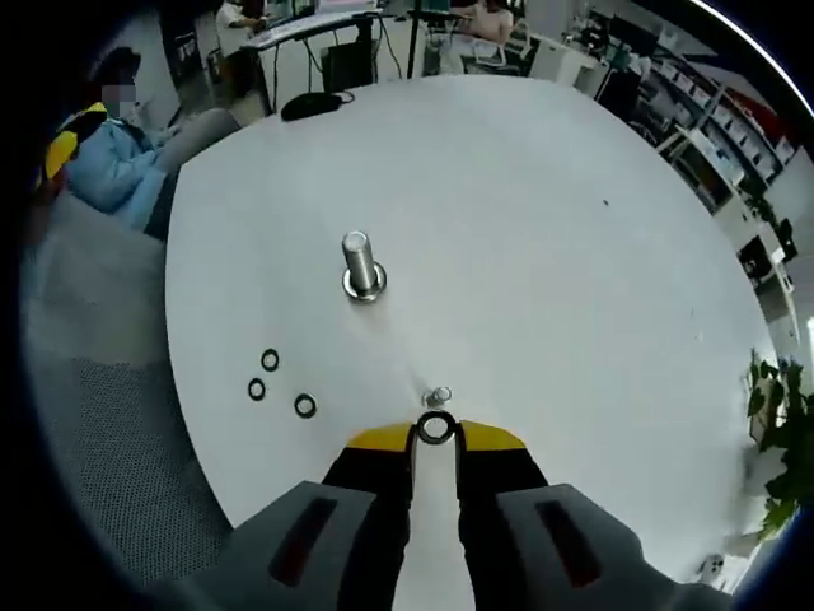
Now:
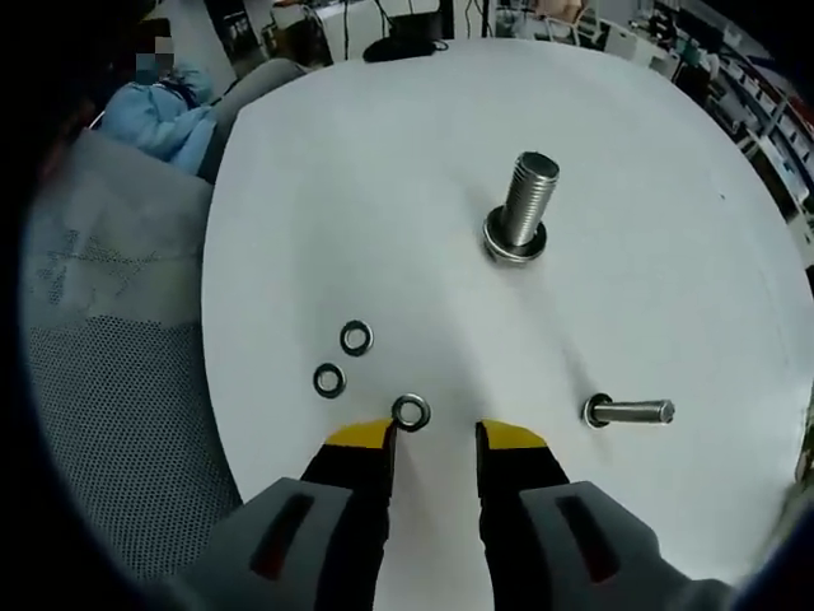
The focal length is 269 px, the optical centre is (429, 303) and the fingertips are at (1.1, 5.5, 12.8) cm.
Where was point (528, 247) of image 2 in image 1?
[373, 289]
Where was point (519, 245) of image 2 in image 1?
[365, 289]
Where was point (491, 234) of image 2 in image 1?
[349, 283]
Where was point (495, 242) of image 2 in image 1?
[350, 289]
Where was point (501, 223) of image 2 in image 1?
[351, 276]
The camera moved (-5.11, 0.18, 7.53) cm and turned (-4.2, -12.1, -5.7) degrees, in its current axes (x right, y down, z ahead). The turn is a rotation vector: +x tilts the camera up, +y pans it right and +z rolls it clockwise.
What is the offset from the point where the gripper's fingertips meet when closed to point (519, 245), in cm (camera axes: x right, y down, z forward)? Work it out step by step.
In image 1: (365, 289)
Lens distortion: small
Corrected for the turn = (365, 289) rotated by (4.2, 12.1, 5.7) degrees = (425, 266)
Parallax in x = 425 − 519 = -94 px
Pixels from centre = 425 − 429 = -4 px
Depth = (focal length × move right − pixels from centre × move ahead) / parallax = (269 × (-5.11) − (-4) × 7.53) / (-94) = (-1374.59 − (-30.12)) / (-94) = -1344.47 / (-94) = 14.3 cm
Right of the camera ≈ 5.1 cm
Down from the camera ≈ -3.3 cm
Offset = (right, down, depth) − fingertips = (5.1, -3.3, 14.3) − (1.1, 5.5, 12.8) = (4.0, -8.8, 1.5) cm
Between the fingers? no
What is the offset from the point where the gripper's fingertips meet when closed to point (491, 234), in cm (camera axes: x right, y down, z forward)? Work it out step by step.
In image 1: (349, 283)
Lens distortion: too large to triangulate
Estimated depth ≈ 14.0 cm
Right of the camera ≈ 3.4 cm
Down from the camera ≈ -3.7 cm
Offset = (right, down, depth) − fingertips = (3.4, -3.7, 14.0) − (1.1, 5.5, 12.8) = (2.3, -9.2, 1.2) cm
Between the fingers? no
